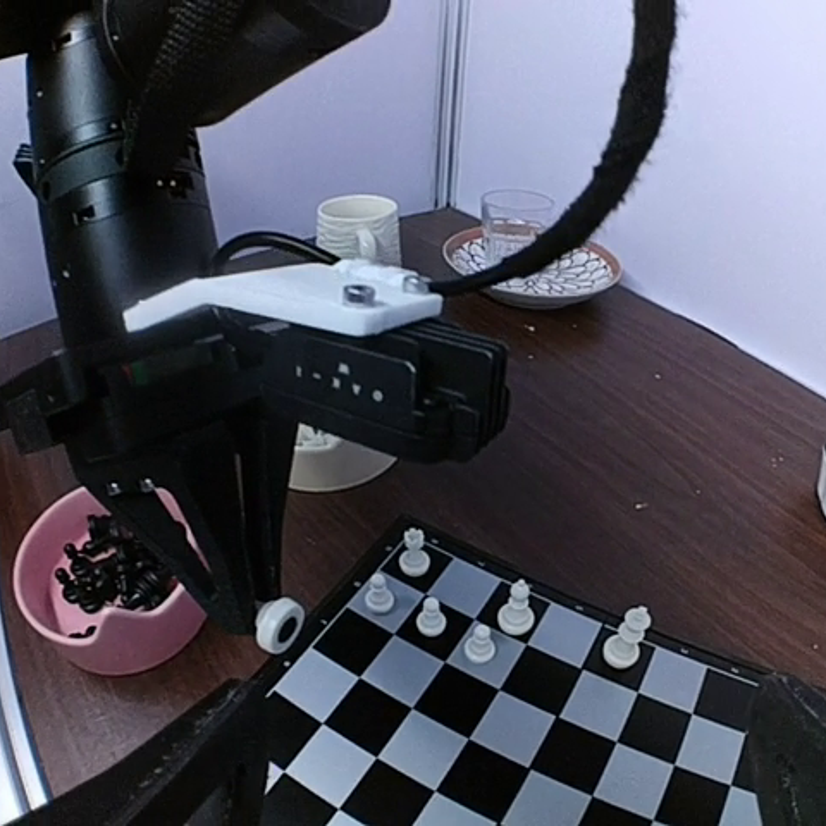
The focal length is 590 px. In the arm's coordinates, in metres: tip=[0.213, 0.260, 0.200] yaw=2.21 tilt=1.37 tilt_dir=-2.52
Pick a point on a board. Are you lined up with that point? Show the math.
Board: at (393, 732)
Where the gripper would land if it went straight down: below the picture
Error right in the picture ≈ -0.041 m
Error up in the picture ≈ 0.068 m
Picture right, in the arm's axes = (cos(yaw), sin(yaw)) = (cos(2.21), sin(2.21)) = (-0.597, 0.803)
Picture up, in the arm's axes = (-sin(yaw), cos(yaw)) = (-0.803, -0.597)
Move = error right × picture right + error up × picture up = -0.041 × (-0.597, 0.803) + 0.068 × (-0.803, -0.597) = (-0.030, -0.074) m
Goal = tip + move = (0.213, 0.260) + (-0.030, -0.074) = (0.183, 0.186) m
Length of the move = √((-0.030)² + (-0.074)²) = 0.080 m
Lined up (within 0.02 m)? 0.080 ≥ 0.02, so no
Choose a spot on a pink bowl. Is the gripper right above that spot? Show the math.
Pink bowl: at (133, 641)
Where the gripper would land if it went straight down: below the picture
Error right in the picture ≈ -0.181 m
Error up in the picture ≈ 0.086 m
Picture right, in the arm's axes = (cos(yaw), sin(yaw)) = (cos(2.21), sin(2.21)) = (-0.597, 0.803)
Picture up, in the arm's axes = (-sin(yaw), cos(yaw)) = (-0.803, -0.597)
Move = error right × picture right + error up × picture up = -0.181 × (-0.597, 0.803) + 0.086 × (-0.803, -0.597) = (0.039, -0.197) m
Goal = tip + move = (0.213, 0.260) + (0.039, -0.197) = (0.252, 0.063) m
Length of the move = √(0.039² + (-0.197)²) = 0.201 m
Lined up (within 0.02 m)? 0.201 ≥ 0.02, so no
